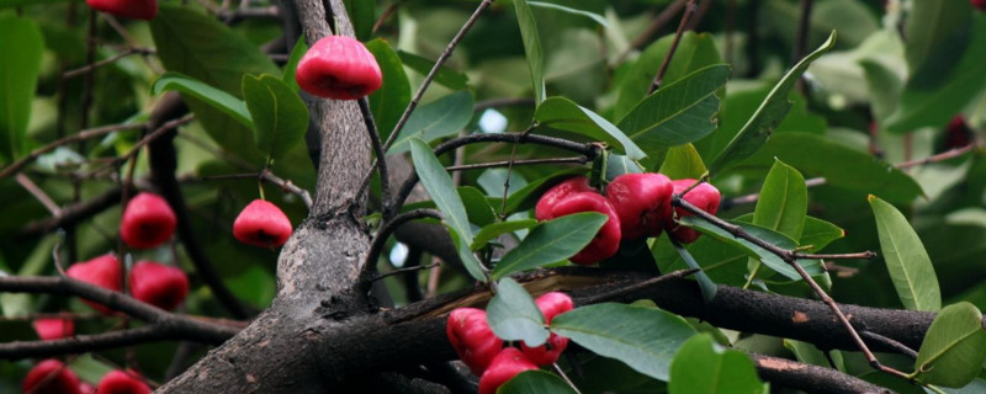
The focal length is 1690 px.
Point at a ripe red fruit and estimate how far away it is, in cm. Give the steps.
Pixel: (339, 69)
Endpoints: (298, 67), (380, 73)
Size in pixels = √((380 - 298)² + (73 - 67)²) = 82 px
True size ≈ 4.3 cm
Depth = focal length · true size / size in pixels = 1690 · 4.3 / 82 = 88.6 cm
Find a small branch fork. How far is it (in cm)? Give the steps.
Pixel: (800, 270)
Endpoints: (679, 193), (906, 376)
Size in pixels = √((906 - 679)² + (376 - 193)²) = 292 px
True size ≈ 15.0 cm
Depth = focal length · true size / size in pixels = 1690 · 15.0 / 292 = 86.8 cm
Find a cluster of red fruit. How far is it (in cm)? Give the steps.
Pixel: (627, 209)
Endpoints: (536, 214), (716, 205)
Size in pixels = √((716 - 536)² + (214 - 205)²) = 180 px
True size ≈ 9.5 cm
Depth = focal length · true size / size in pixels = 1690 · 9.5 / 180 = 89.2 cm
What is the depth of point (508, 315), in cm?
78.5
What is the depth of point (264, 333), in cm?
87.5
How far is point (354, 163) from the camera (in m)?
0.991
